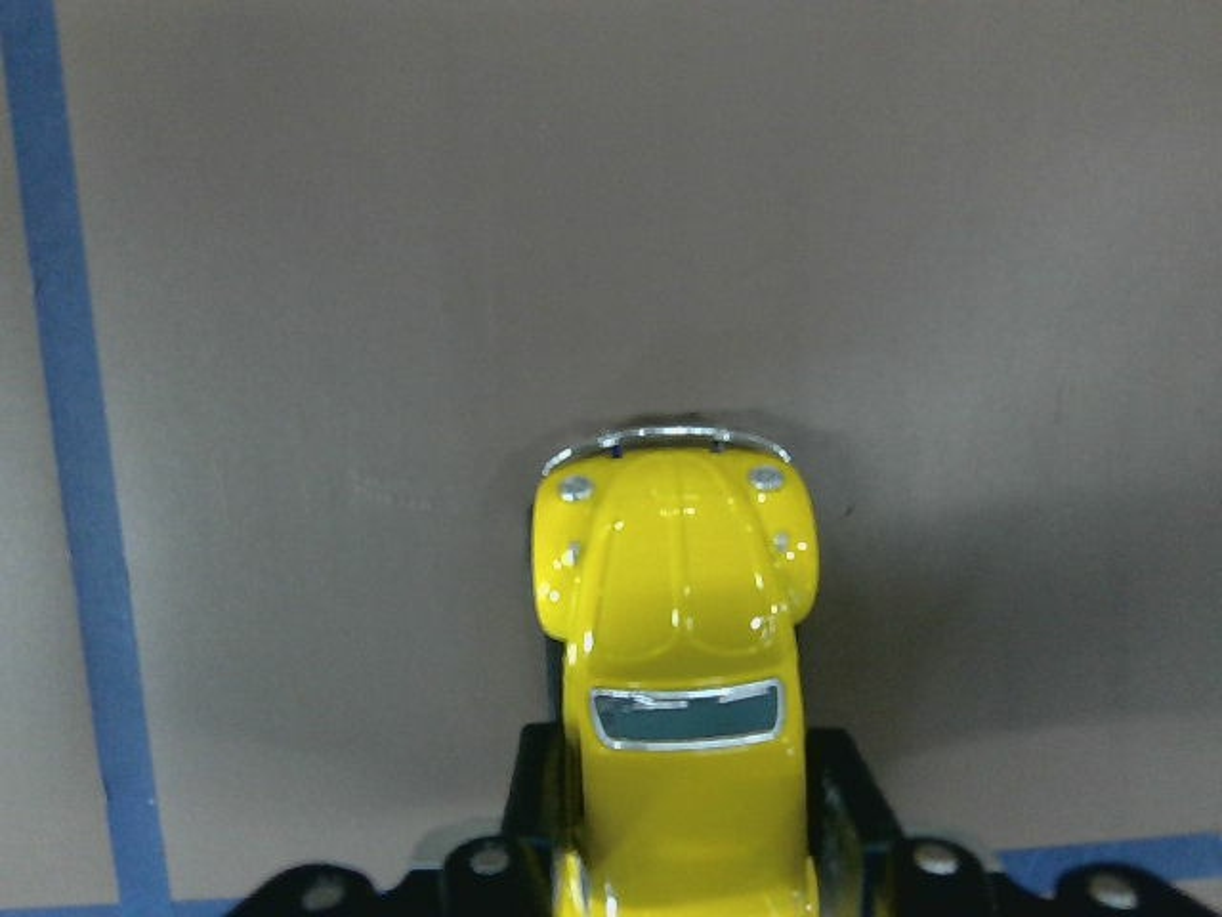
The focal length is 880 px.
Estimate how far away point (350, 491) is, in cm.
16.3
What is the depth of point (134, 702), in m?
0.166
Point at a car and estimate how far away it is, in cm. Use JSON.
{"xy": [673, 533], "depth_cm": 14.9}
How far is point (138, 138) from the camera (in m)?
0.150
